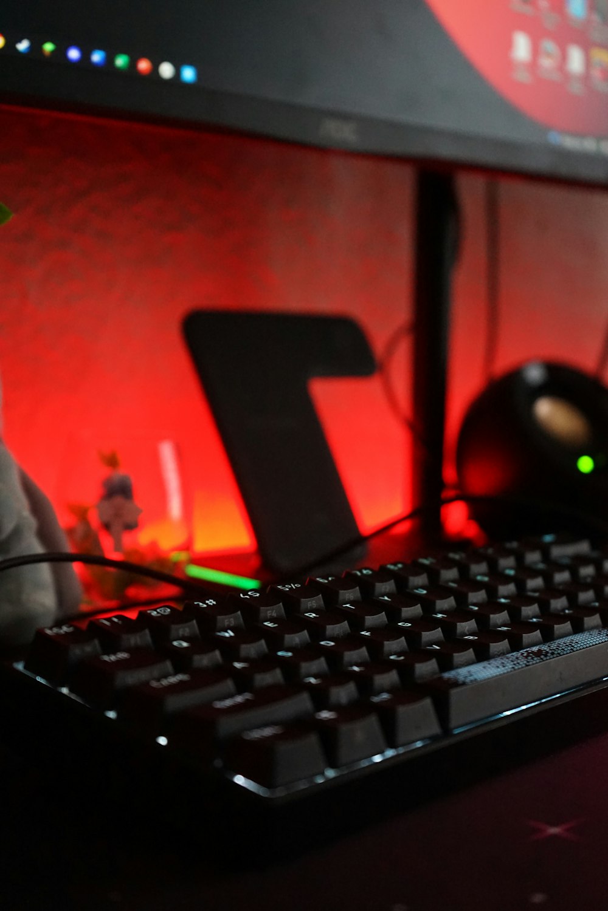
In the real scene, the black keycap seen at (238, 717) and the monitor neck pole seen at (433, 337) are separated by thirty-five centimetres, point to point.
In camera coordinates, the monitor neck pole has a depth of sixty-four centimetres.
